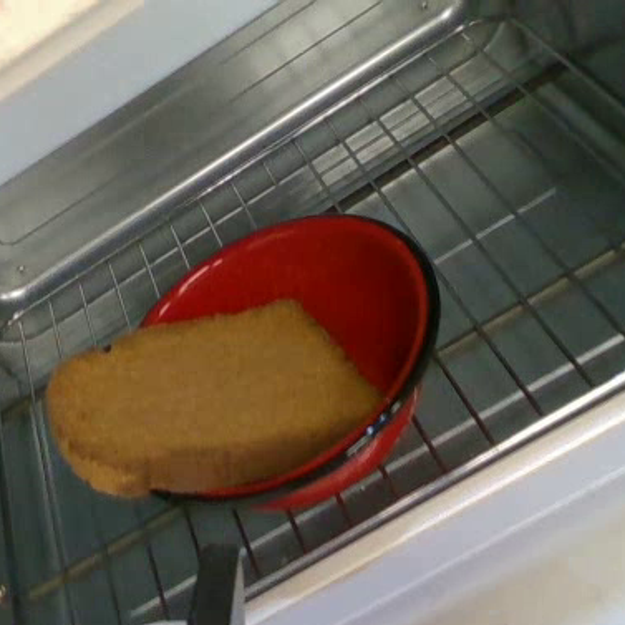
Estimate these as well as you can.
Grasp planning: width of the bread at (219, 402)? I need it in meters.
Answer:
Roughly 0.132 m.
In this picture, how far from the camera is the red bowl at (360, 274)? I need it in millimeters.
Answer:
The camera is 457 mm from the red bowl at (360, 274).
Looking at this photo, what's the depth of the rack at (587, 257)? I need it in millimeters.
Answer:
Its depth is about 483 mm.
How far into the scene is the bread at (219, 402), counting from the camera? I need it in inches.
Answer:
Estimated at 16.6 in.
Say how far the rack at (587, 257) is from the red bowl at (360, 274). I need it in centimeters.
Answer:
11.4 cm or so.
